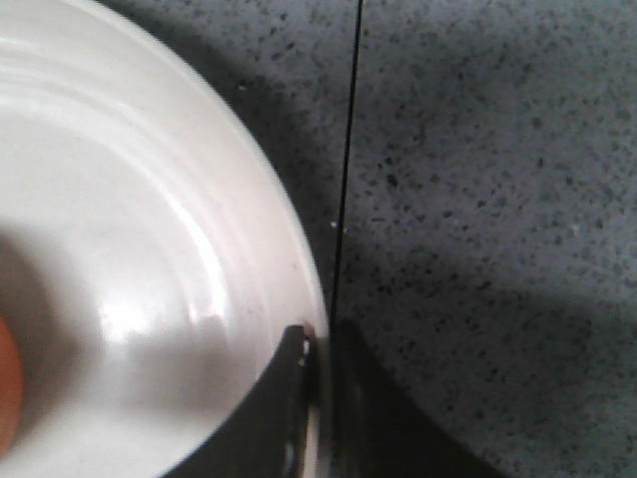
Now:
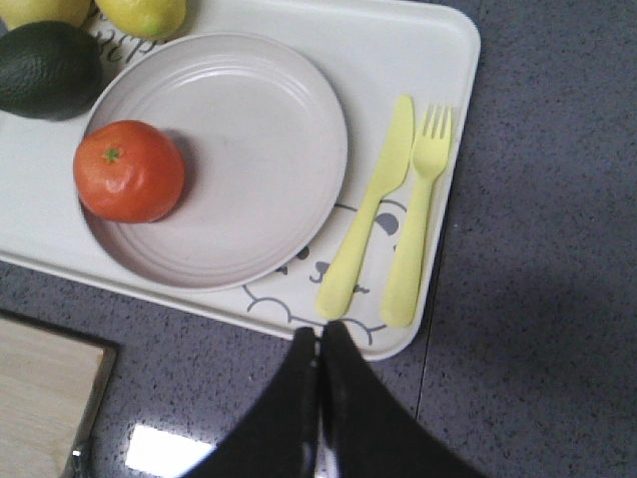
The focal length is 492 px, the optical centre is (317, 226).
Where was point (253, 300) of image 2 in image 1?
out of view
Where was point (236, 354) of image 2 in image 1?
out of view
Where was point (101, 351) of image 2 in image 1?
out of view
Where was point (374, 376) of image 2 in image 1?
on the gripper
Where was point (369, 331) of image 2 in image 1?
out of view
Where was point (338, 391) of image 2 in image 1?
on the gripper
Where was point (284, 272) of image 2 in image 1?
out of view
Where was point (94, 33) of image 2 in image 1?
out of view
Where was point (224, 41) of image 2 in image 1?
out of view
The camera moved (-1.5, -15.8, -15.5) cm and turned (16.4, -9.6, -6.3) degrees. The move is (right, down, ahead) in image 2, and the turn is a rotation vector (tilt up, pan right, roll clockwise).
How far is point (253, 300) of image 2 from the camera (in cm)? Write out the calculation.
Match in image 1: out of view, so can't triangulate
Depth by eye ≈ 34.2 cm
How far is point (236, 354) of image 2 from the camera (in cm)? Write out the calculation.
Match in image 1: out of view, so can't triangulate
Depth by eye ≈ 33.7 cm
